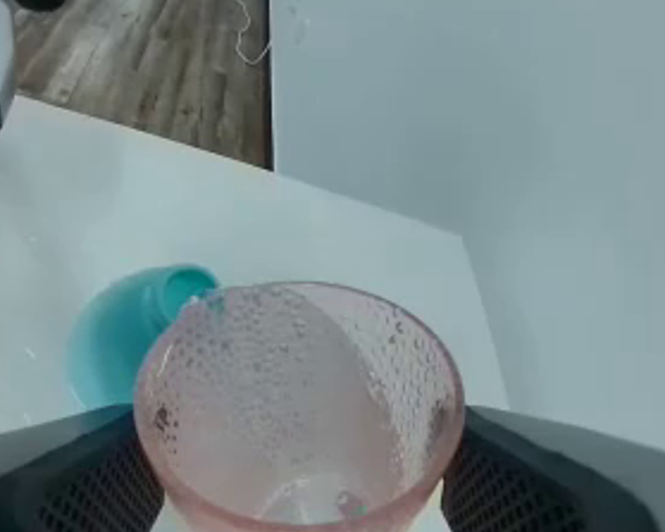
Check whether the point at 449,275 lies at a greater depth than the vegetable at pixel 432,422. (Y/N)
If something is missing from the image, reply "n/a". n/a
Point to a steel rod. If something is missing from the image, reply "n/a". n/a
Locate any container with one point. If something is missing from the image, reply "n/a". 132,328
